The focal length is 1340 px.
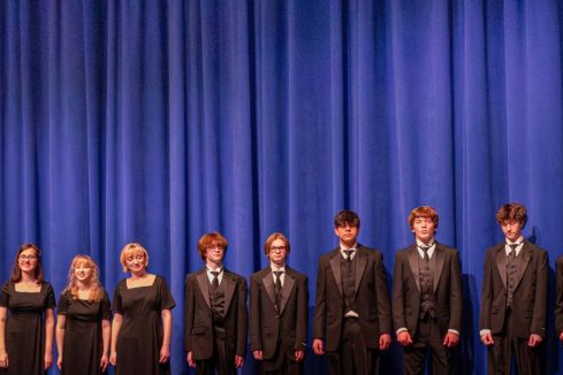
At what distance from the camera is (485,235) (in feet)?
34.9

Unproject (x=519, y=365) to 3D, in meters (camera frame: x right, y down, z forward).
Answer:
(1.77, 1.32, 9.88)

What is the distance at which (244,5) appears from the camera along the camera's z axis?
11.3 metres

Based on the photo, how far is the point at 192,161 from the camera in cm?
1135

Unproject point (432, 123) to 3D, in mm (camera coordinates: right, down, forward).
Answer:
(1202, -507, 10747)

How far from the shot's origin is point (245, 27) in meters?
11.3

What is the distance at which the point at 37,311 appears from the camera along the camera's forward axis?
10441mm

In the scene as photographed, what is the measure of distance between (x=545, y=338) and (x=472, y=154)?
163 centimetres

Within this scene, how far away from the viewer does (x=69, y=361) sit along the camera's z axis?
407 inches

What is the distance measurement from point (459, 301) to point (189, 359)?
2.14 m

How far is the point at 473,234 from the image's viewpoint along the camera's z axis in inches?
418

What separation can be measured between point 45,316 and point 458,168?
3498 millimetres

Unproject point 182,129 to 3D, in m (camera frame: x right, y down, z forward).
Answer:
(-0.83, -0.49, 11.38)

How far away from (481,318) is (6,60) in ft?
15.9

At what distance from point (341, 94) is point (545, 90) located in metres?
1.65

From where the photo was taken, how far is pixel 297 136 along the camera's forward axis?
1109cm

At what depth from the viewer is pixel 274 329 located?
1030 cm

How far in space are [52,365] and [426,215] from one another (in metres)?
3.22
